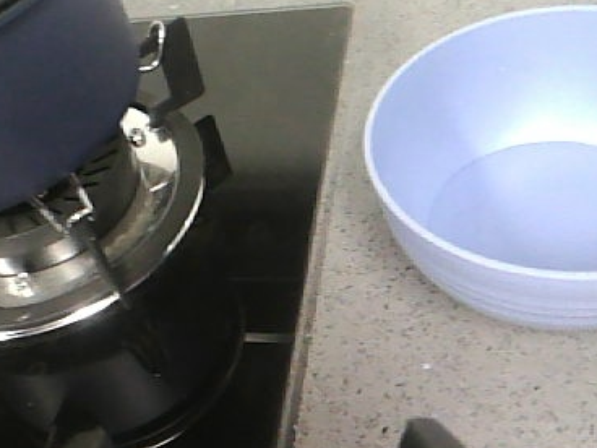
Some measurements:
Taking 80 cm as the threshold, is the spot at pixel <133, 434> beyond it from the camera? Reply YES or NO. NO.
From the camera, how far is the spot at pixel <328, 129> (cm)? Approximately 43.2 cm.
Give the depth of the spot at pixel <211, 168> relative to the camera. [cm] Approximately 42.5 cm.
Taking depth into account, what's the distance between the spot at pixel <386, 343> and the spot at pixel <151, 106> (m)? Approximately 0.195 m.
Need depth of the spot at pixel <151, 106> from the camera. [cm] Approximately 44.0 cm.
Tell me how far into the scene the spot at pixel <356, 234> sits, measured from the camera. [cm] Approximately 38.3 cm.
